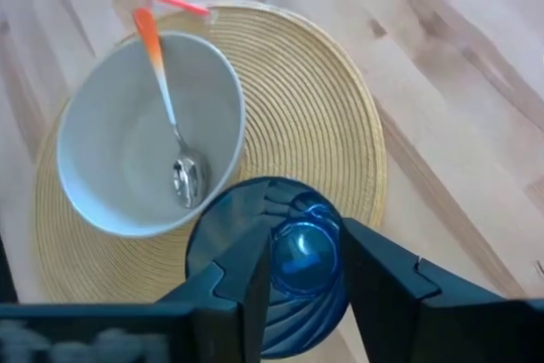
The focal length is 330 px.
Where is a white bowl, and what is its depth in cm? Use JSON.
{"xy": [117, 146], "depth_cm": 31.4}
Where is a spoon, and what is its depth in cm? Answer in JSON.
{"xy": [191, 164], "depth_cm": 29.5}
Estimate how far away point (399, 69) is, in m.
0.285
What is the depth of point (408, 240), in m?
0.256
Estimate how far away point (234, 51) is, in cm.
32.7
